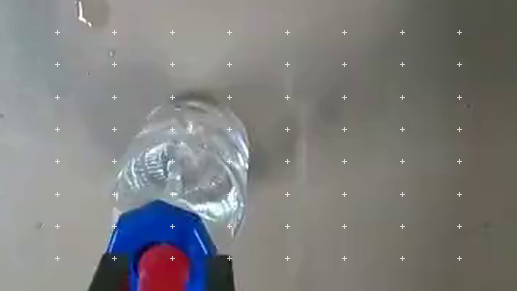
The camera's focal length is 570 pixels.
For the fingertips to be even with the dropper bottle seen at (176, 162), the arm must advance 0.061m.
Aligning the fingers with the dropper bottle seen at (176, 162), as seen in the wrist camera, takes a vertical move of 0.018m up.
